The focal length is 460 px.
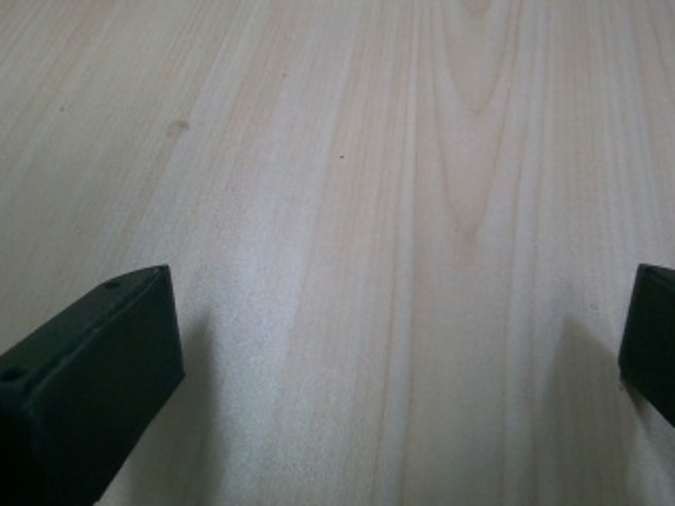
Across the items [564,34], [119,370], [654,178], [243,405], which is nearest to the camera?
[119,370]

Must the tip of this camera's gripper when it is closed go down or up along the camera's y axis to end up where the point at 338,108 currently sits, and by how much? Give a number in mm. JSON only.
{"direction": "up", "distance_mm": 49}

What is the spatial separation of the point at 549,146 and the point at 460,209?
0.109 feet

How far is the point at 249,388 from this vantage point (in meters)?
0.096

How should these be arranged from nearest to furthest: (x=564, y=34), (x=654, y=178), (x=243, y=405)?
(x=243, y=405)
(x=654, y=178)
(x=564, y=34)

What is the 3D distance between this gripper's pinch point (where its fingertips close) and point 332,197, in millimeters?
27

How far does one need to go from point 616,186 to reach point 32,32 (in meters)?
0.180

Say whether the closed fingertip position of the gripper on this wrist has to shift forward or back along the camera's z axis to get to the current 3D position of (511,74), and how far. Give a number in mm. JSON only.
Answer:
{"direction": "forward", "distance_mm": 21}

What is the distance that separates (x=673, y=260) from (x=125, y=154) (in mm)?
141

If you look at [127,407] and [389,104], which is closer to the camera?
[127,407]

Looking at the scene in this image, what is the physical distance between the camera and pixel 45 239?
0.372 feet

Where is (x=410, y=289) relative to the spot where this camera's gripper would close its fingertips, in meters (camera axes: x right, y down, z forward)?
(0.003, 0.001, -0.008)

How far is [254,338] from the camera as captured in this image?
101 mm

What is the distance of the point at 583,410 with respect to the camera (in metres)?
0.091

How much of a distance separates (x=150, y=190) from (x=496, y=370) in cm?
9.4

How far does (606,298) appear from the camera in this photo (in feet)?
0.335

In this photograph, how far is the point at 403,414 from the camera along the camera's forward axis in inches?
3.64

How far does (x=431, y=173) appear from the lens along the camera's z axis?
0.119 m

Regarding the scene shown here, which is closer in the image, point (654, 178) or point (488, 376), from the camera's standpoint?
point (488, 376)

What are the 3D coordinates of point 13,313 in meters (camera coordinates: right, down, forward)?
(-0.073, 0.014, 0.105)

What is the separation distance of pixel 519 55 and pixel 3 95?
15.4cm

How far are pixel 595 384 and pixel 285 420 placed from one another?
0.213 ft

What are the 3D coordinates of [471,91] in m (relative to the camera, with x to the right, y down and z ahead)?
(0.039, -0.047, 0.132)

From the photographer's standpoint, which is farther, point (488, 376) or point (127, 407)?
point (488, 376)

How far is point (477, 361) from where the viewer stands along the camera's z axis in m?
0.097

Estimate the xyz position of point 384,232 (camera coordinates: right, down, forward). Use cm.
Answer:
(1.2, -0.5, 11.1)

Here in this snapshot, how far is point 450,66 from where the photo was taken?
0.447 feet
